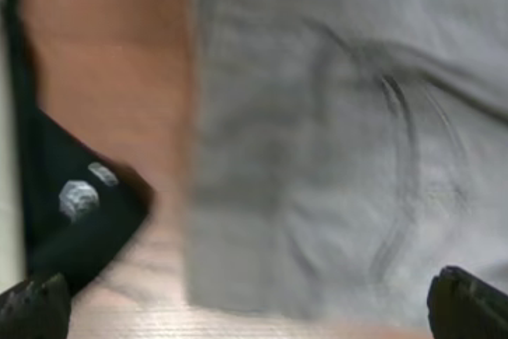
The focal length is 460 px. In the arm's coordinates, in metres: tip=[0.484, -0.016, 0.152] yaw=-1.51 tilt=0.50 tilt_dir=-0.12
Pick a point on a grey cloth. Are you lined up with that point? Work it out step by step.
Grey cloth: pixel (448, 123)
Where the gripper would land: (223, 208)
Offset right in the image ~ 0.116 m
Offset up in the image ~ 0.043 m
Image right, in the arm's axes = (cos(yaw), sin(yaw)) = (cos(-1.51), sin(-1.51)) = (0.061, -0.998)
Image up, in the arm's axes = (-sin(yaw), cos(yaw)) = (0.998, 0.061)
Move = offset right * image right + offset up * image up = 0.116 * (0.061, -0.998) + 0.043 * (0.998, 0.061) = (0.050, -0.113) m
Target = tip + move = (0.484, -0.016) + (0.050, -0.113) = (0.534, -0.129) m
Distance to move = sqrt(0.050**2 + (-0.113)**2) = 0.124 m
Lined up (within 0.02 m)? 0.124 >= 0.02, so no
